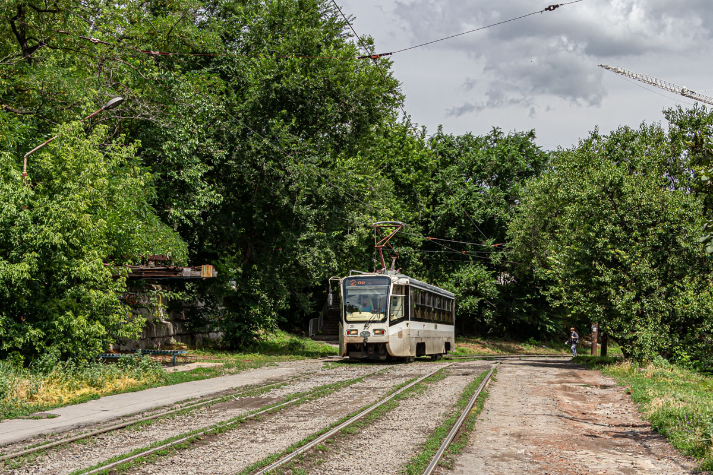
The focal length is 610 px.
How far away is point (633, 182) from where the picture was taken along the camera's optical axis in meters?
22.3

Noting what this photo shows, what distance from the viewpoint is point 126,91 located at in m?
20.0

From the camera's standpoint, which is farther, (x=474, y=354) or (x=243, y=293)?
(x=474, y=354)

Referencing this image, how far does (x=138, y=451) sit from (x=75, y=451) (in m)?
0.85

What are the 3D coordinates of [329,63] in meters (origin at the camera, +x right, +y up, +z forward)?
(-1.14, 7.35, 25.89)

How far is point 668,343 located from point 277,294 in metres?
15.2

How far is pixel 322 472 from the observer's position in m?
6.93

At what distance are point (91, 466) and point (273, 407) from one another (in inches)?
188

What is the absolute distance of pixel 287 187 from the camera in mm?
24781

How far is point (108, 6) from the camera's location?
2286cm

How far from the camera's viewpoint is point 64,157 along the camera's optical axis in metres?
13.9

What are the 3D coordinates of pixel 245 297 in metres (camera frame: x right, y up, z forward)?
(-4.93, -2.65, 27.22)

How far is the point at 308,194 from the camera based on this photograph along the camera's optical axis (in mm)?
25031

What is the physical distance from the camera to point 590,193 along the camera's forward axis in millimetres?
22625

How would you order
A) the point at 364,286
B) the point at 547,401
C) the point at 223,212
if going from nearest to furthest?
the point at 547,401, the point at 364,286, the point at 223,212

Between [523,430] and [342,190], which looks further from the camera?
[342,190]

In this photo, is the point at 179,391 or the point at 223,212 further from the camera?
the point at 223,212

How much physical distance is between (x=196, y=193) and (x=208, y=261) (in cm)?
550

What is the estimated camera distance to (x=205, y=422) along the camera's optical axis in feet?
31.8

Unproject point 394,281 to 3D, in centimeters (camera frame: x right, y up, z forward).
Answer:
(138, -157, 2198)

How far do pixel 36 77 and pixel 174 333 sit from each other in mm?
12592

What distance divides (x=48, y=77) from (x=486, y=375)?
15.4 meters

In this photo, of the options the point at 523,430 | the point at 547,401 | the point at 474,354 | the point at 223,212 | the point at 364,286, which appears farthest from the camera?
the point at 474,354
